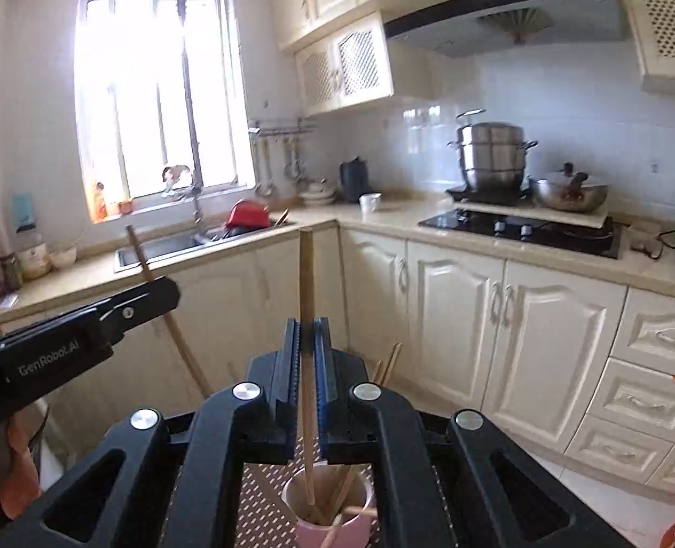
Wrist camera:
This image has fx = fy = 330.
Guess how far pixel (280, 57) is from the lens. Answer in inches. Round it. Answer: I'd say 71 inches.
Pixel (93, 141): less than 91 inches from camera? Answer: yes
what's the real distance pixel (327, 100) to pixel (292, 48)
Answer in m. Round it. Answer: Approximately 0.48 meters.
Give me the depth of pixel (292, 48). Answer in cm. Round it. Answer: Close to 174 centimeters.
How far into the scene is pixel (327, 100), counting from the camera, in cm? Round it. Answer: Its depth is about 174 centimeters.
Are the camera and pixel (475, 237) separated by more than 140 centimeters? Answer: no
